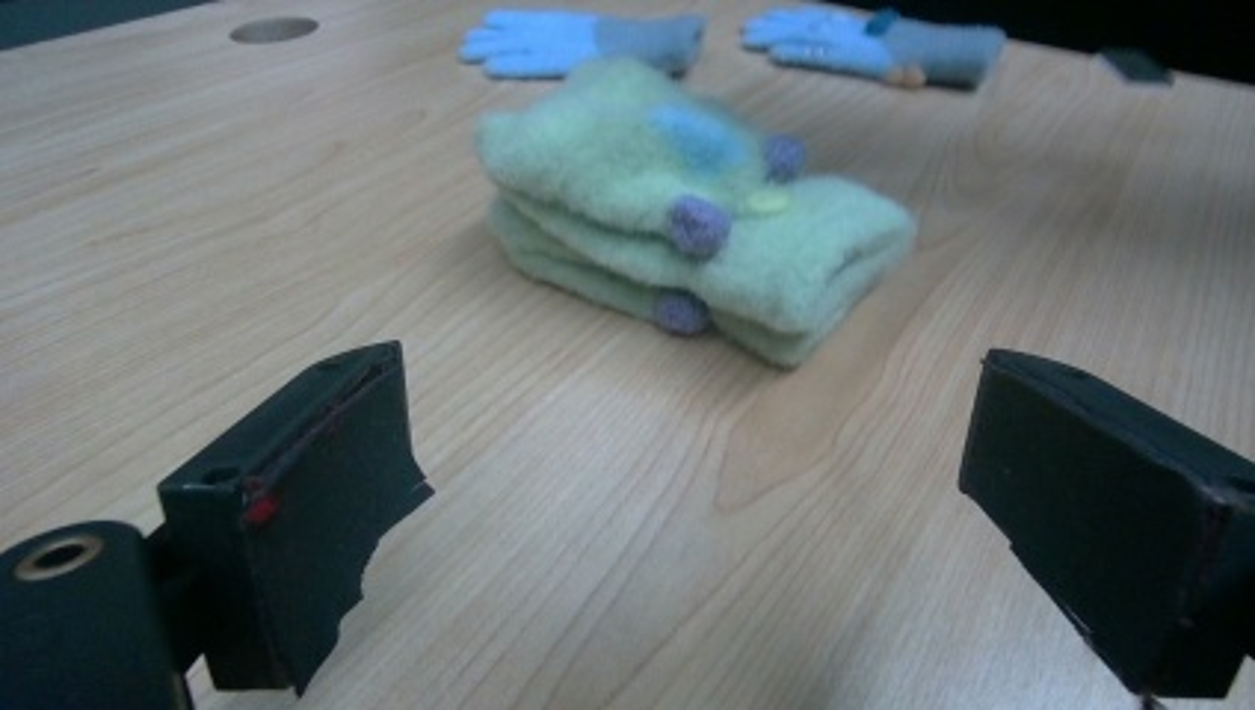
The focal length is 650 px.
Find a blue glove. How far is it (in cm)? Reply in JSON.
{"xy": [528, 42], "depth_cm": 33.9}
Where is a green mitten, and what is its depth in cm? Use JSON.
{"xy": [628, 152], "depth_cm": 16.7}
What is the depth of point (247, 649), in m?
0.064
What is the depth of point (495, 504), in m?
0.143
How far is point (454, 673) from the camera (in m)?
0.117
